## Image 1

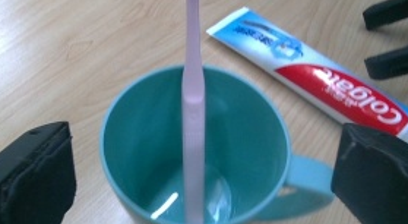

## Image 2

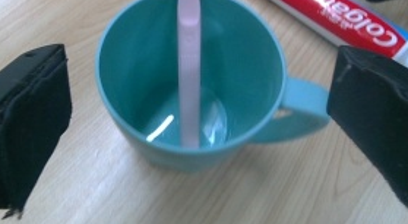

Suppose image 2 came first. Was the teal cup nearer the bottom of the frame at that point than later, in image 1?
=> no
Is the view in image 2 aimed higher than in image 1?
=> no
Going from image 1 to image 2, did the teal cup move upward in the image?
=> yes
